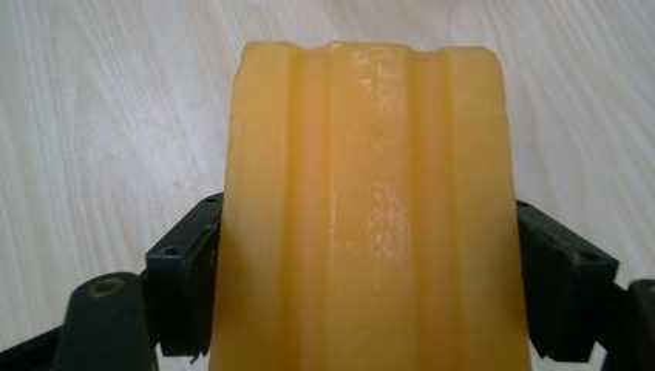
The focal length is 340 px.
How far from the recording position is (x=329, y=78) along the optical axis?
8.4 centimetres

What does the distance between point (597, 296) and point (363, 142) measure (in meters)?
0.055

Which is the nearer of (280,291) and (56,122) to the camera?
(280,291)

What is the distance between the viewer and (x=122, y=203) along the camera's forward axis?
14.7cm

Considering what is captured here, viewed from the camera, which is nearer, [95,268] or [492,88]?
[492,88]

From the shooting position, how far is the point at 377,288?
7.3 centimetres

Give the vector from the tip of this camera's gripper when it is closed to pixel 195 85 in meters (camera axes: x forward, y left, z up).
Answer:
(0.044, 0.070, 0.053)

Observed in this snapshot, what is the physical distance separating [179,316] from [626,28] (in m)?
0.224

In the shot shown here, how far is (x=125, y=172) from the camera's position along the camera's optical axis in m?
0.149

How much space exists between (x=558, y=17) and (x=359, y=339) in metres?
0.182

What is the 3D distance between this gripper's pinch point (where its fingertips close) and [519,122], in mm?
97

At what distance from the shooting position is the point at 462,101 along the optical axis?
0.082m

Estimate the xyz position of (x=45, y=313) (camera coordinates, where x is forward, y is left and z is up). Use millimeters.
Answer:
(139, 118, -53)

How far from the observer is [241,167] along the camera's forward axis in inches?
3.11

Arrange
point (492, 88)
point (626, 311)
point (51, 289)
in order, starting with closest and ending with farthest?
point (626, 311) → point (492, 88) → point (51, 289)

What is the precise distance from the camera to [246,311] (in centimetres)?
7.2

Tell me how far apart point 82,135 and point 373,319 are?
0.507 ft

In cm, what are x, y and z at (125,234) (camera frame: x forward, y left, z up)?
(14.5, 8.7, -2.1)

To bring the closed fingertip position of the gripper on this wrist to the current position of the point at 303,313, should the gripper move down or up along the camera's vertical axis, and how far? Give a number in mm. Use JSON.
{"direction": "down", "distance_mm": 21}

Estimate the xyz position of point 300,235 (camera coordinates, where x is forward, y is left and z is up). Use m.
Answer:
(0.076, 0.006, -0.011)

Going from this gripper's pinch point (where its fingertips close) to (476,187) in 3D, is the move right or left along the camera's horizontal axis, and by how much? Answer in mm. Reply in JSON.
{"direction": "right", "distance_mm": 26}

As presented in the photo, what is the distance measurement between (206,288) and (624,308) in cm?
8.0

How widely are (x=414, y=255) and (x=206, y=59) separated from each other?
0.136m

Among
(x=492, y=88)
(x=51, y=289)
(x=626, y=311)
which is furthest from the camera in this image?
(x=51, y=289)

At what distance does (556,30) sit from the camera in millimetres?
162

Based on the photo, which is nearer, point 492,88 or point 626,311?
point 626,311

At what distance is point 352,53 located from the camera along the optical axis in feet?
0.279
